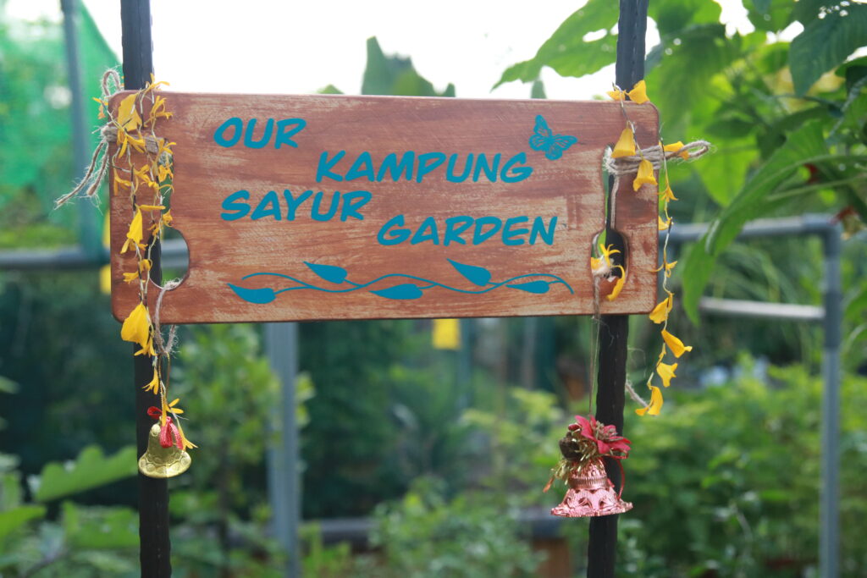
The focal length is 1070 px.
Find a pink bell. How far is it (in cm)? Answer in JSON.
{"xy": [590, 494], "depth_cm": 101.1}
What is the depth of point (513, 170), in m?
1.006
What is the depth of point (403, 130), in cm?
98.7
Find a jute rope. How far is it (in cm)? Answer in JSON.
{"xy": [100, 151], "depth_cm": 99.1}
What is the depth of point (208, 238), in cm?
96.3
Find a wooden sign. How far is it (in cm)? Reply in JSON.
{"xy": [393, 210], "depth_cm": 98.8}
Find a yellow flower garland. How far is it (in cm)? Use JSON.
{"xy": [144, 215], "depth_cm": 95.2}
